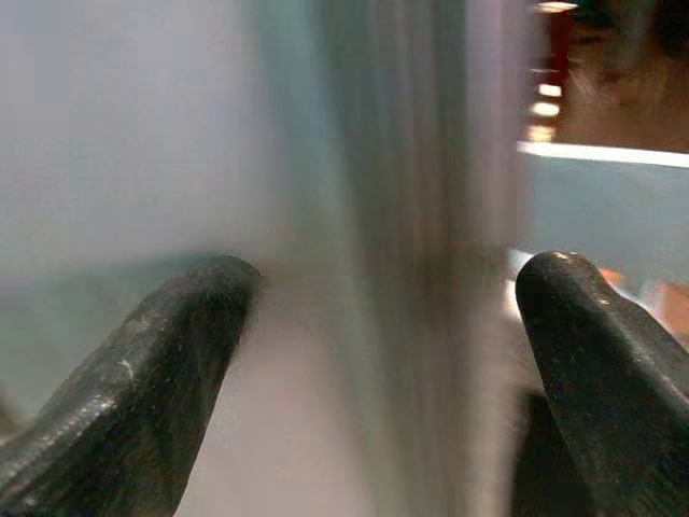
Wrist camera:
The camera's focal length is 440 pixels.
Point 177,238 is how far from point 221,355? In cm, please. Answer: 2.8 centimeters
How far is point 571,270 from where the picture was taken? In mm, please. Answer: 81 millimeters
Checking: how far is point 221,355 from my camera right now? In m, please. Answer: 0.091 meters
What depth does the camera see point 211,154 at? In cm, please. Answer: 8.8 centimeters
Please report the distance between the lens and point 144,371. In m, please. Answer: 0.060 meters
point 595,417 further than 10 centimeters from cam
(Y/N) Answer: N
